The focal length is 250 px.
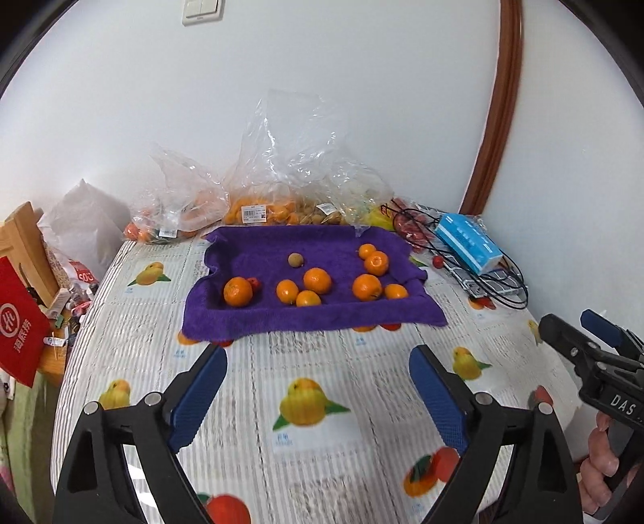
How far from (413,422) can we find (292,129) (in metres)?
0.465

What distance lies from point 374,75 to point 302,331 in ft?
1.871

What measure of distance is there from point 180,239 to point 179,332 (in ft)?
0.756

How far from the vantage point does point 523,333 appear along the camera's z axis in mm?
359

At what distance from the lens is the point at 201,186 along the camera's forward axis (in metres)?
0.364

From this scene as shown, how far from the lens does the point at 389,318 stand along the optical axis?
0.351m

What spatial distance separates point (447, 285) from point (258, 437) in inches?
16.31

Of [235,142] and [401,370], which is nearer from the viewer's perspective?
[401,370]

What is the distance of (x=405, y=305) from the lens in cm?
34.7

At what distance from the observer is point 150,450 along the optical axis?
1.78 inches

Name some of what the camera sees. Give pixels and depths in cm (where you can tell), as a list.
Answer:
- tabletop (362, 355): 31.4 cm
- brownish round fruit (295, 259): 41.4 cm
- blue tissue pack (467, 242): 46.6 cm
- small red fruit (254, 283): 35.8 cm
- red paper bag (18, 327)
- purple towel (282, 319): 31.3 cm

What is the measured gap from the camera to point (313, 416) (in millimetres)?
243

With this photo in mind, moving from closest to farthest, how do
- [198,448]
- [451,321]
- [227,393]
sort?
1. [198,448]
2. [227,393]
3. [451,321]

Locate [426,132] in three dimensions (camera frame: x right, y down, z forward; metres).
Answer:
(0.287, -0.392, 0.529)

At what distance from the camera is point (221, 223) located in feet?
1.684

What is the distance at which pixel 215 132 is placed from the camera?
45.5cm

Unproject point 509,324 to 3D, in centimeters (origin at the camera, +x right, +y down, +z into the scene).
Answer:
(37.8, 8.8, 37.5)

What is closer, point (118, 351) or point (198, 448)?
point (198, 448)
